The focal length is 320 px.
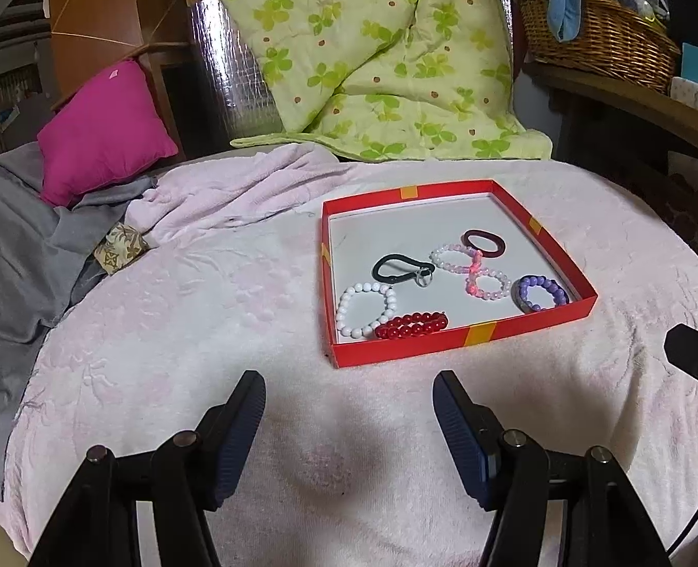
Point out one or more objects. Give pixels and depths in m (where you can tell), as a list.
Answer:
- metal ring (400, 269)
- green clover-print quilt (373, 53): 0.730 m
- white bead bracelet (365, 309)
- wicker basket (599, 37)
- red bead bracelet (410, 325)
- magenta square cushion (104, 128): 0.523 m

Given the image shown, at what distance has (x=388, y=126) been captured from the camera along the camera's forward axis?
0.74 meters

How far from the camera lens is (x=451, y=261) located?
13.64 inches

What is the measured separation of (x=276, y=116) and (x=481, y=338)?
925 mm

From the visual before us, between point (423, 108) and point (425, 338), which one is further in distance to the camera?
point (423, 108)

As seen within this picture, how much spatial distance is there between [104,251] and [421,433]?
622mm

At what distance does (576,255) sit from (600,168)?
0.83 meters

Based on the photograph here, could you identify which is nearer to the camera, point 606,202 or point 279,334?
point 279,334

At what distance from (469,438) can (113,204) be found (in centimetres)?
79.3

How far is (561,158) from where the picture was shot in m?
0.96

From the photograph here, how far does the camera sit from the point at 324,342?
0.29 meters

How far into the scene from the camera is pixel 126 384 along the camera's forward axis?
0.897ft

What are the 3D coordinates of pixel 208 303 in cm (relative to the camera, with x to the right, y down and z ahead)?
(-16.9, 2.3, 35.7)

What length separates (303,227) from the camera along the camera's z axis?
18.58 inches

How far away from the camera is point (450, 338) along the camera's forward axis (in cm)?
25.1

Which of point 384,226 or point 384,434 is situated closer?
point 384,434

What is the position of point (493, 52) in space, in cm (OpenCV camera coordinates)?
(43.7, -70.5, 69.9)

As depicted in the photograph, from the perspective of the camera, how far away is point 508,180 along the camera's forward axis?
0.53 meters
